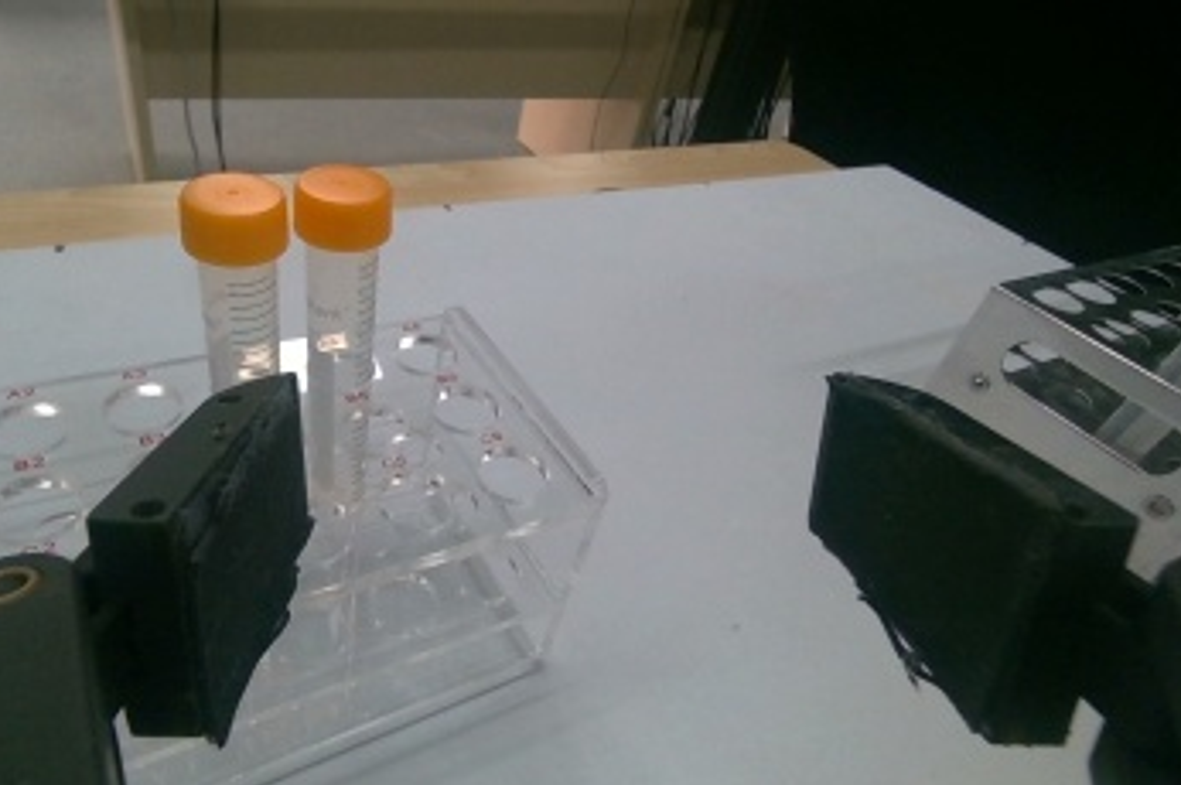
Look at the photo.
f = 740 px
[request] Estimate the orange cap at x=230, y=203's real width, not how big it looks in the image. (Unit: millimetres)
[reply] about 19 millimetres
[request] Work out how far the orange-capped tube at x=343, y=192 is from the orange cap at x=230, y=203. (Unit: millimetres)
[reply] about 23 millimetres
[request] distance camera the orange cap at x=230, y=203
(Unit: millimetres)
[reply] about 145 millimetres
